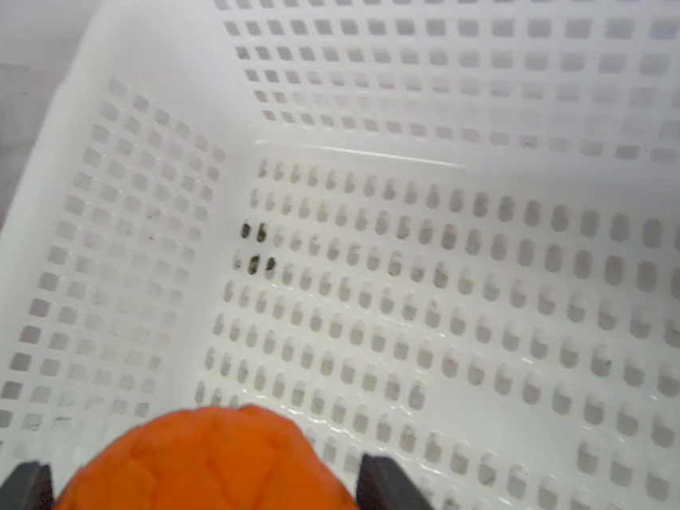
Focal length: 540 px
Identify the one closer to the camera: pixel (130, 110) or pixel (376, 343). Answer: Pixel (130, 110) is closest.
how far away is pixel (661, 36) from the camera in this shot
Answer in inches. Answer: Approximately 7.2 in.
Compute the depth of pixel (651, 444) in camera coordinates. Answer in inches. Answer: Somewhere near 9.0 in.
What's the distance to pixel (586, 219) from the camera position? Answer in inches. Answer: Approximately 9.7 in.
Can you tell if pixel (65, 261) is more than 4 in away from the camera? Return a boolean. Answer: True
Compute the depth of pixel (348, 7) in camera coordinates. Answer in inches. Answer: Roughly 7.9 in.
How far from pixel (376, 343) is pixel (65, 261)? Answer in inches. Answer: It's about 5.5 in.
